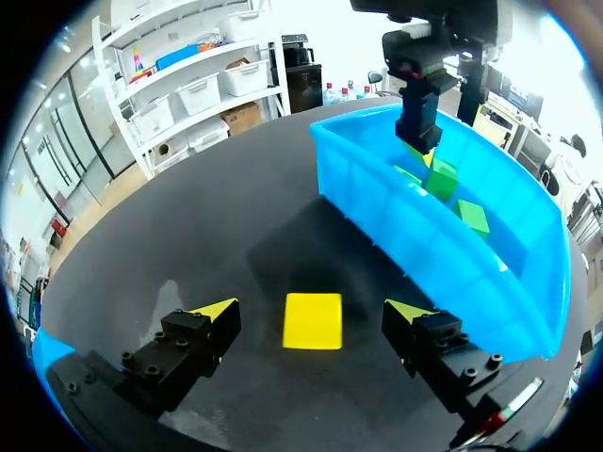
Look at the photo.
### Identify whichever of the surface at (317, 141) and the yellow cube seen at (313, 321) lies farther from the camera.
the surface at (317, 141)

### Can you tell me which is farther away, the surface at (301, 250) or the surface at (383, 376)?
the surface at (301, 250)

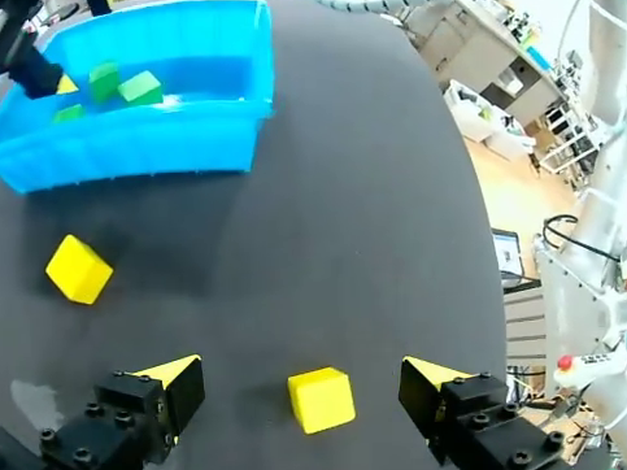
### Identify whichever of the yellow cube seen at (321, 400) and the surface at (509, 234) lies farther from the camera.
the surface at (509, 234)

### Can you tell me which is farther away, the surface at (479, 109) or the surface at (400, 335)?
the surface at (479, 109)

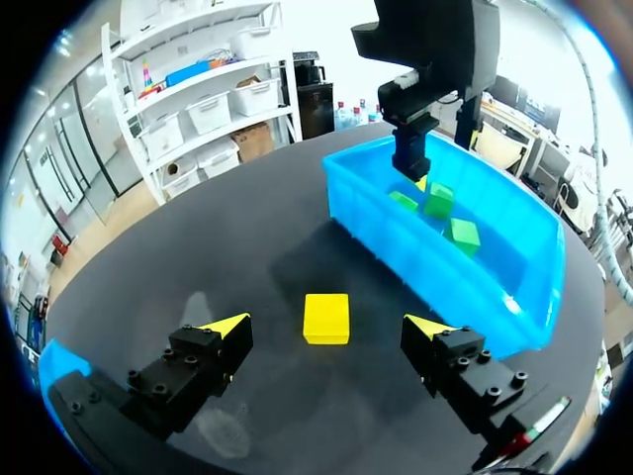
### Identify whichever of the surface at (250, 163) and the yellow cube seen at (327, 320) lies farther from the camera.
the surface at (250, 163)

### Can you tell me which is farther away, the surface at (380, 399) or the surface at (173, 105)?
the surface at (173, 105)

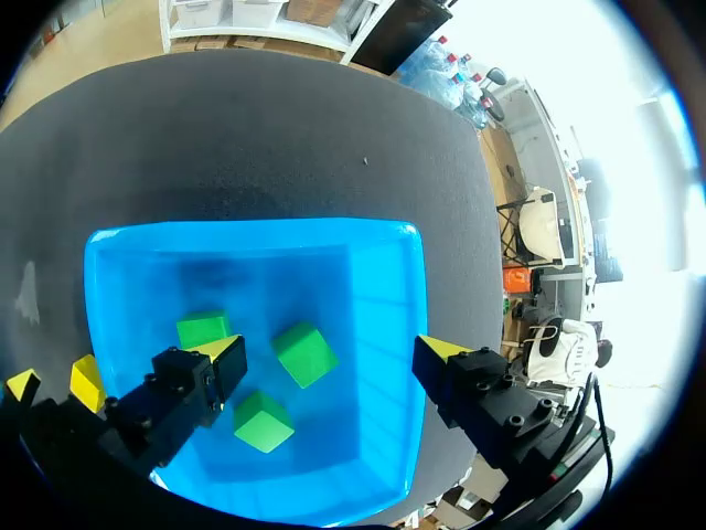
### Identify whichever of the green cubes seen at (307, 354) and the surface at (226, 109) lies farther from the camera.
the surface at (226, 109)

### Can you tell me which is farther away, the surface at (270, 139) or the surface at (380, 242)?
the surface at (270, 139)

